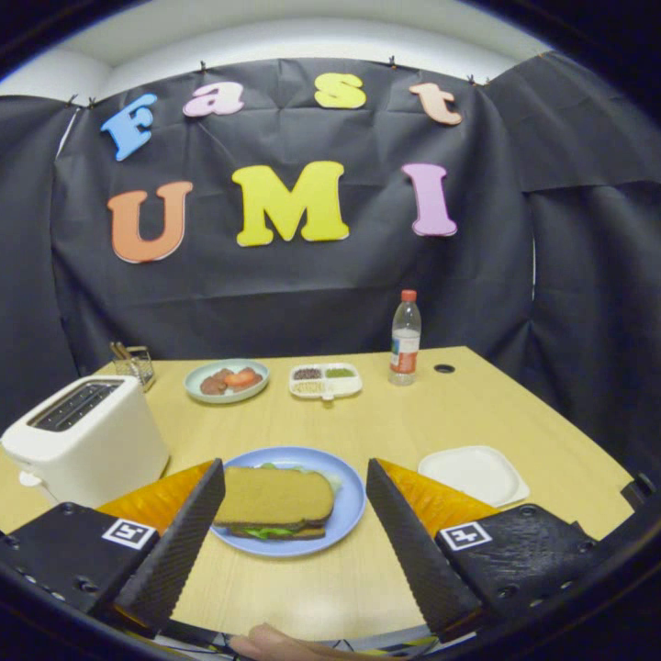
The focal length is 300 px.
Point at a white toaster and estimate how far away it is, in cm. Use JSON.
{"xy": [84, 446], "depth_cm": 21.2}
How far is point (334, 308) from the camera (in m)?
0.941
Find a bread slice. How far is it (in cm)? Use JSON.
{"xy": [276, 497], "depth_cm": 28.0}
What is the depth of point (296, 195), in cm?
83.1
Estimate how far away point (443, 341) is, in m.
0.989
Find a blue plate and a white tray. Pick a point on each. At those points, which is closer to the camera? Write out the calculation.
Blue plate: pixel (288, 457), depth ≈ 38.6 cm
White tray: pixel (325, 388), depth ≈ 62.2 cm
Comparison: 38.6 < 62.2
Closer: blue plate
